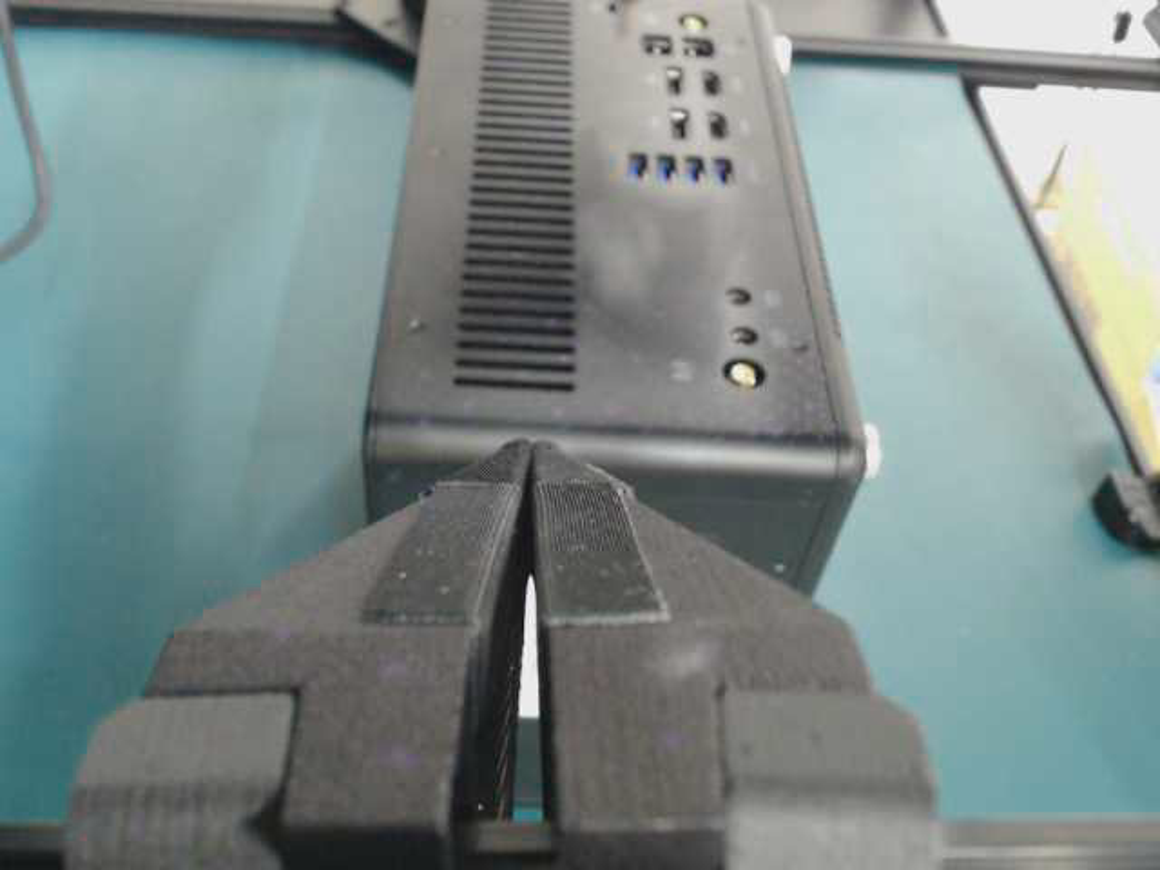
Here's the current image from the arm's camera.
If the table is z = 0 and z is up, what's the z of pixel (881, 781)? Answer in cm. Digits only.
33.1
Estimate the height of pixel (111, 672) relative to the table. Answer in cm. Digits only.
0.0
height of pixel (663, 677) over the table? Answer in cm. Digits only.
32.7
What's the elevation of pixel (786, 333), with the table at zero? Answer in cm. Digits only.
19.0
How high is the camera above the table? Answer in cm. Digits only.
38.8
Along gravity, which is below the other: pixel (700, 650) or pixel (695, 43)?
pixel (695, 43)
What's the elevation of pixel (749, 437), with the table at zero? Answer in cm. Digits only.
18.9
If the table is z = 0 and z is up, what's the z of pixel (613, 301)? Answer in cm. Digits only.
19.0
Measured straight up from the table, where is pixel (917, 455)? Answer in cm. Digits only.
0.0
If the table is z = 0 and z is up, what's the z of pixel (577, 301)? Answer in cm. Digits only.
18.9
